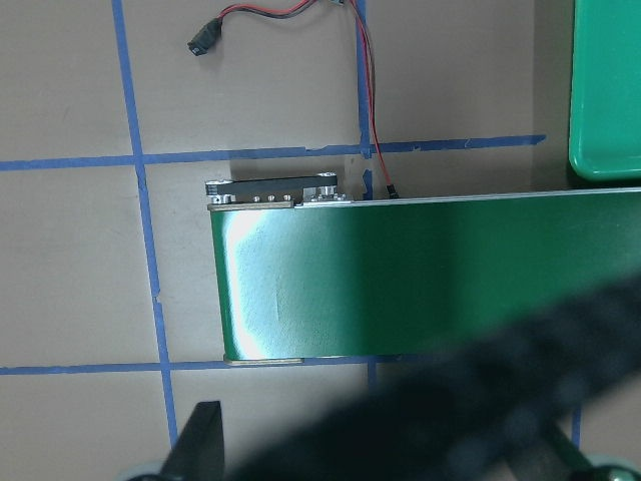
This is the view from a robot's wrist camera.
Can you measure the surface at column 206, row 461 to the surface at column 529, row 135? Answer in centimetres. around 46.0 centimetres
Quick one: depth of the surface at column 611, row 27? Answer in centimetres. around 45.3 centimetres
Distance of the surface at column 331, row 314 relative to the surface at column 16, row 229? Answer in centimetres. around 35.9 centimetres
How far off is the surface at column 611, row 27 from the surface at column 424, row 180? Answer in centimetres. around 23.2 centimetres
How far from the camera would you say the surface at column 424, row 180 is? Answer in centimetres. around 48.9 centimetres
